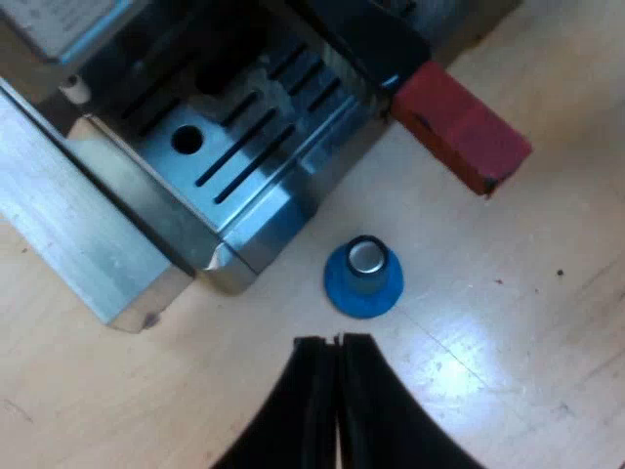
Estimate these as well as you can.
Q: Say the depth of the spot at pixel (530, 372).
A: It's 36.8 centimeters away.
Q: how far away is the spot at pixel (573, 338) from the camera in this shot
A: Close to 37.1 centimeters.
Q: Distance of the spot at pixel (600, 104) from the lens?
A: The depth is 40.7 centimeters.
